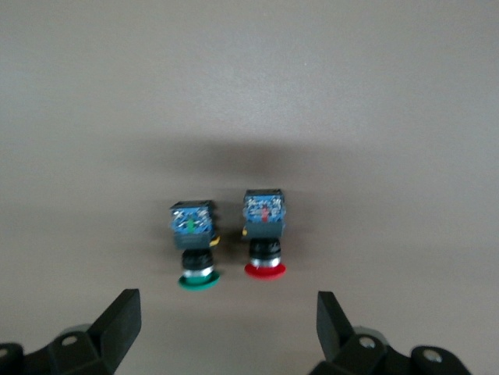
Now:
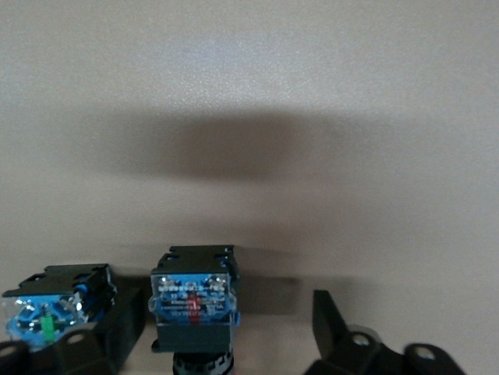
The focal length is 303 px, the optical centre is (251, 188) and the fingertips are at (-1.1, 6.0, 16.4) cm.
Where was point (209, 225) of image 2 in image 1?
[266, 180]
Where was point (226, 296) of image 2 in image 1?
[281, 206]
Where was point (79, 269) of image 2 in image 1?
[199, 201]
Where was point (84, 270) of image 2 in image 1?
[202, 201]
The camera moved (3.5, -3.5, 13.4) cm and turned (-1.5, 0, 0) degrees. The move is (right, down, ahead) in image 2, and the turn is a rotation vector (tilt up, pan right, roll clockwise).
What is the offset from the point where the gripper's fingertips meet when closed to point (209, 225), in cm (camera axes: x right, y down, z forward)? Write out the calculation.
In image 1: (266, 180)
Lens distortion: small
Corrected for the turn = (266, 180) rotated by (1.5, 0, 0) degrees = (266, 172)
Parallax in x = 266 - 209 = 57 px
Pixels from centre = 266 - 251 = 15 px
Depth = (focal length * move right - pixels from centre * move ahead) / parallax = (303 * 3.5 - 15 * 13.4) / 57 = (1060.5 - 201) / 57 = 859.5 / 57 = 15.1 cm
Right of the camera = (x - centre x) * depth / focal length = (209 - 251) * 15.1 / 303 = -2.1 cm
Down from the camera = (y - centre y) * depth / focal length = (225 - 188) * 15.1 / 303 = 1.8 cm
From the fingertips = (right, down, depth) - fingertips = (-2.1, 1.8, 15.1) - (-1.1, 6.0, 16.4) = (-1.0, -4.2, -1.3) cm
If I closed now, would that point be between the fingertips? no
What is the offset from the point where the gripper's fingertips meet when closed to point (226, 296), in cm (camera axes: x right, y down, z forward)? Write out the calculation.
In image 1: (281, 206)
Lens distortion: small
Corrected for the turn = (281, 206) rotated by (1.5, 0, 0) degrees = (281, 198)
Parallax in y = 198 - 296 = -98 px
Pixels from centre = 198 - 188 = 10 px
Depth = (focal length * move down - pixels from centre * move ahead) / parallax = (303 * (-3.5) - 10 * 13.4) / (-98) = (-1060.5 - 134) / (-98) = -1194.5 / (-98) = 12.2 cm
Right of the camera = (x - centre x) * depth / focal length = (226 - 251) * 12.2 / 303 = -1.0 cm
Down from the camera = (y - centre y) * depth / focal length = (296 - 188) * 12.2 / 303 = 4.3 cm
From the fingertips = (right, down, depth) - fingertips = (-1.0, 4.3, 12.2) - (-1.1, 6.0, 16.4) = (0.1, -1.7, -4.2) cm
If I closed now, would that point be between the fingertips? no
